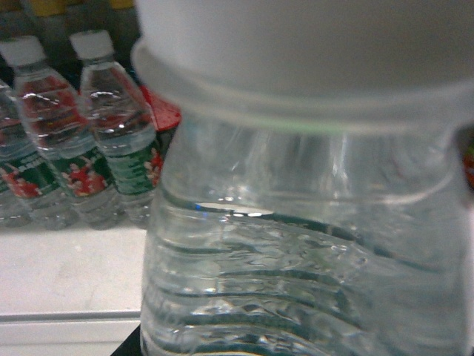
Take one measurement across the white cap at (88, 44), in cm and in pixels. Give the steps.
Physical span ≈ 3.2 cm
Opposite edges: (73, 48), (110, 40)
Apparent span = √((110 - 73)² + (48 - 40)²) = 38 px
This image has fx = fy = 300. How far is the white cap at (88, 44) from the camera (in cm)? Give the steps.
Depth = focal length · physical span / apparent span = 300 · 3.2 / 38 = 25.3 cm
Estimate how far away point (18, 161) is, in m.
0.318
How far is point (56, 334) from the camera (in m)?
0.304
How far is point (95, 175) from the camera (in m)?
0.334
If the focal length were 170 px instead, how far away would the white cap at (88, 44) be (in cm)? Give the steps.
Depth = focal length · physical span / apparent span = 170 · 3.2 / 38 = 14.3 cm
